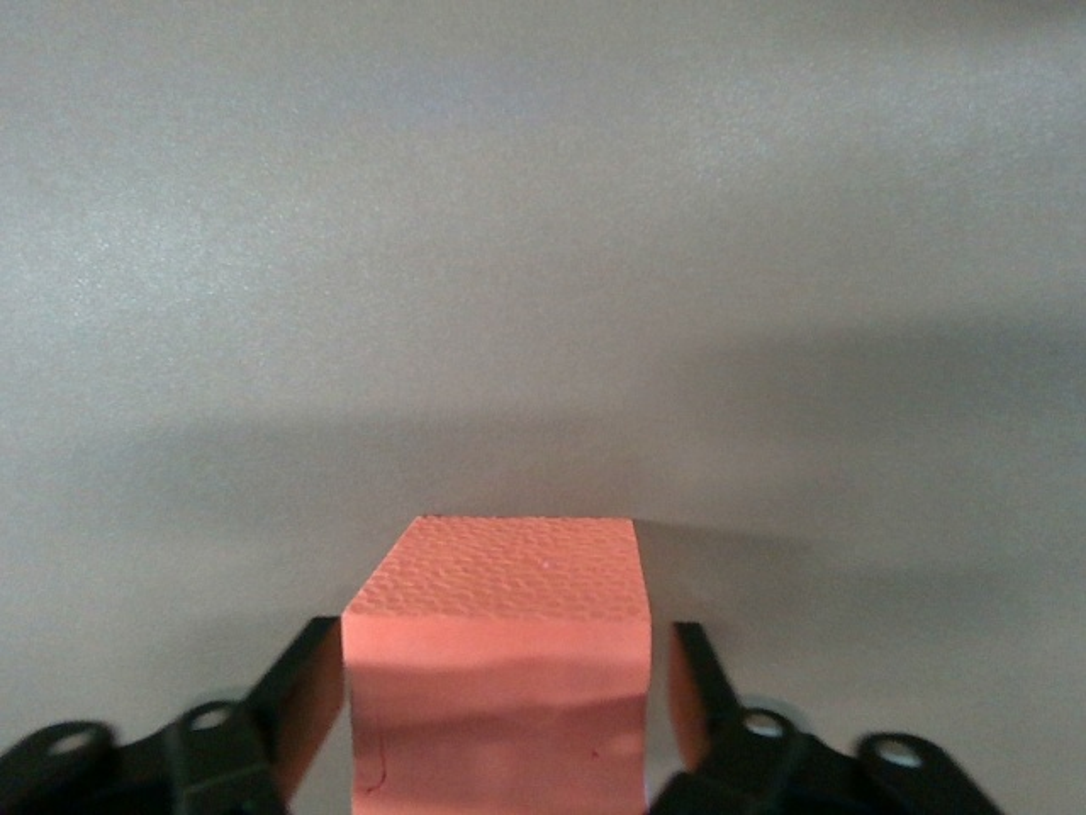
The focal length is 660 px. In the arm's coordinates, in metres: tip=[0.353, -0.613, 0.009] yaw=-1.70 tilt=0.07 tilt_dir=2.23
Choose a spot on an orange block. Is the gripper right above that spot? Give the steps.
Orange block: at (496, 635)
Spot straight below the gripper: (507, 663)
Gap right in the image ≈ 0.003 m
Gap up in the image ≈ 0.028 m
Image right, in the arm's axes = (cos(yaw), sin(yaw)) = (cos(-1.70), sin(-1.70)) = (-0.129, -0.992)
Image up, in the arm's axes = (-sin(yaw), cos(yaw)) = (0.992, -0.129)
Move = gap right × image right + gap up × image up = 0.003 × (-0.129, -0.992) + 0.028 × (0.992, -0.129) = (0.027, -0.007) m
Target = tip + move = (0.353, -0.613) + (0.027, -0.007) = (0.380, -0.620) m
Distance to move = √(0.027² + (-0.007)²) = 0.028 m
Lined up (within 0.02 m)? 0.028 ≥ 0.02, so no
